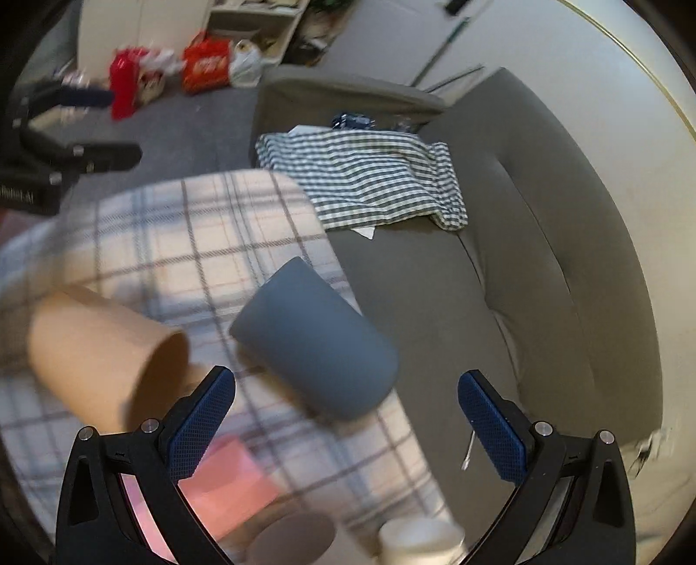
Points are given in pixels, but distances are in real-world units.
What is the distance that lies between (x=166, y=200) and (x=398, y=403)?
284mm

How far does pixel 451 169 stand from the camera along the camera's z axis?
0.667 meters

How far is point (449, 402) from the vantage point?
0.503 metres

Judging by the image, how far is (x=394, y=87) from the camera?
0.624m

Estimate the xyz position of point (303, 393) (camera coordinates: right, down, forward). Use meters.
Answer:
(-0.027, 0.064, 0.160)

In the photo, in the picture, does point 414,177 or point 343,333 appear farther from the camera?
point 414,177

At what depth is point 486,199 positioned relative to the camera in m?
0.631

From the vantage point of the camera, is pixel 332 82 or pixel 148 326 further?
pixel 332 82

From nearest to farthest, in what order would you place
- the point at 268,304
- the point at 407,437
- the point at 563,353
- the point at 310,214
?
the point at 268,304 → the point at 407,437 → the point at 310,214 → the point at 563,353

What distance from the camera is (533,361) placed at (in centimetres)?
58.4

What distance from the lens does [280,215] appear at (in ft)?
0.795

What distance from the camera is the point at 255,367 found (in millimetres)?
187

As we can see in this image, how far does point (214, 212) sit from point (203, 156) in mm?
840

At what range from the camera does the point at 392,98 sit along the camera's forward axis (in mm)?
617

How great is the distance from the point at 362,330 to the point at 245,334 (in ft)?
0.231

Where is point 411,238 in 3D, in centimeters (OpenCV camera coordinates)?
(15.2, -12.6, 61.3)

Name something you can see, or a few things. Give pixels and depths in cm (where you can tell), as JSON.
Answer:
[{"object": "grey-blue cup", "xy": [316, 339], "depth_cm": 14.7}, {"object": "tan cup", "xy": [105, 357]}, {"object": "brown cup", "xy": [292, 539]}, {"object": "white cup", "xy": [420, 541]}, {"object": "plaid-covered table", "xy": [174, 244], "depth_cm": 18.8}]

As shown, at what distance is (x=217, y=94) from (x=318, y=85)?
0.851 m
